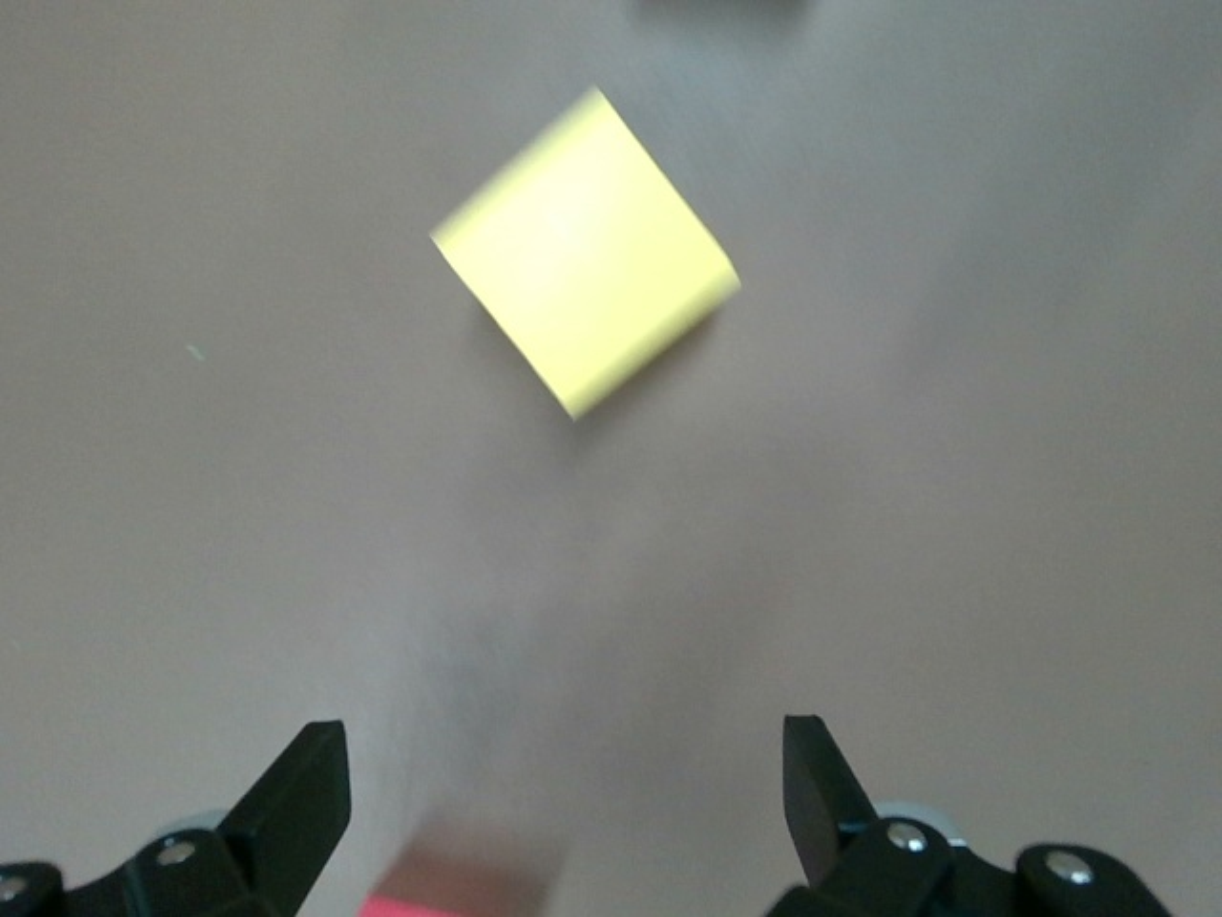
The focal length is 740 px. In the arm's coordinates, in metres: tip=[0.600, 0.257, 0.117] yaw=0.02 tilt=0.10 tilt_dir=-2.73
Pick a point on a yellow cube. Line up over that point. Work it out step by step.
Yellow cube: at (581, 247)
Spot straight below the gripper: (612, 569)
Error right in the picture: about -0.004 m
Error up in the picture: about 0.113 m
Picture right, in the arm's axes = (cos(yaw), sin(yaw)) = (cos(0.02), sin(0.02)) = (1.000, 0.020)
Picture up, in the arm's axes = (-sin(yaw), cos(yaw)) = (-0.020, 1.000)
Move = error right * picture right + error up * picture up = -0.004 * (1.000, 0.020) + 0.113 * (-0.020, 1.000) = (-0.006, 0.113) m
New position = tip + move = (0.600, 0.257) + (-0.006, 0.113) = (0.594, 0.370) m
Distance to move = sqrt((-0.006)^2 + 0.113^2) = 0.113 m
Lined up before the move (within 0.02 m)? 0.113 >= 0.02, so no
